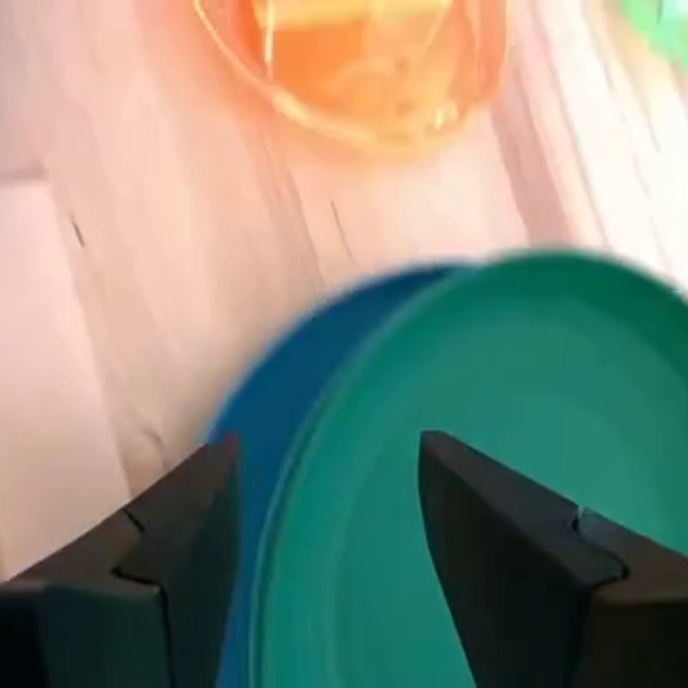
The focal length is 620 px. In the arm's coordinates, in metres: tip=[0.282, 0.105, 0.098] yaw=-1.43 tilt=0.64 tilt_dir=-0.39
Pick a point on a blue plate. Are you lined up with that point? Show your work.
Blue plate: pixel (266, 411)
Where the gripper would land if it went straight down: (193, 455)
Gap right in the picture ≈ 0.022 m
Gap up in the picture ≈ 0.016 m
Picture right, in the arm's axes = (cos(yaw), sin(yaw)) = (cos(-1.43), sin(-1.43)) = (0.140, -0.990)
Picture up, in the arm's axes = (-sin(yaw), cos(yaw)) = (0.990, 0.140)
Move = gap right × picture right + gap up × picture up = 0.022 × (0.140, -0.990) + 0.016 × (0.990, 0.140) = (0.019, -0.020) m
Target = tip + move = (0.282, 0.105) + (0.019, -0.020) = (0.301, 0.085) m
Length of the move = √(0.019² + (-0.020)²) = 0.028 m
Lined up (within 0.02 m)? 0.028 ≥ 0.02, so no
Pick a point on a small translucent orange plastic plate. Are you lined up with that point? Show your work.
Small translucent orange plastic plate: pixel (375, 69)
Where the gripper would land if it went straight down: (193, 455)
Gap right in the picture ≈ 0.077 m
Gap up in the picture ≈ 0.172 m
Picture right, in the arm's axes = (cos(yaw), sin(yaw)) = (cos(-1.43), sin(-1.43)) = (0.140, -0.990)
Picture up, in the arm's axes = (-sin(yaw), cos(yaw)) = (0.990, 0.140)
Move = gap right × picture right + gap up × picture up = 0.077 × (0.140, -0.990) + 0.172 × (0.990, 0.140) = (0.181, -0.052) m
Target = tip + move = (0.282, 0.105) + (0.181, -0.052) = (0.463, 0.053) m
Length of the move = √(0.181² + (-0.052)²) = 0.188 m
Lined up (within 0.02 m)? 0.188 ≥ 0.02, so no
